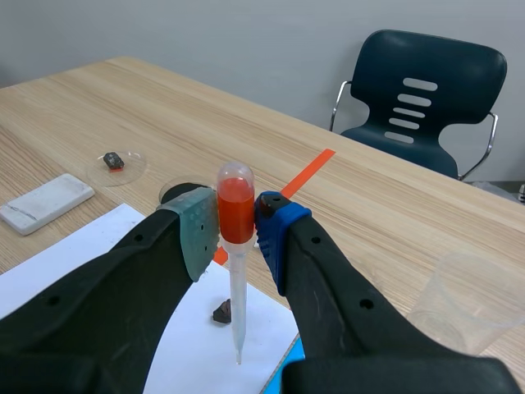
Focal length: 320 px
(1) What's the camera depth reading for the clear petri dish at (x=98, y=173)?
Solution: Maybe 0.503 m.
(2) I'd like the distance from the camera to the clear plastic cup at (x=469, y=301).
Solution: Around 0.310 m.
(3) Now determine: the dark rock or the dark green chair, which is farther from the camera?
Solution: The dark green chair is the more distant one.
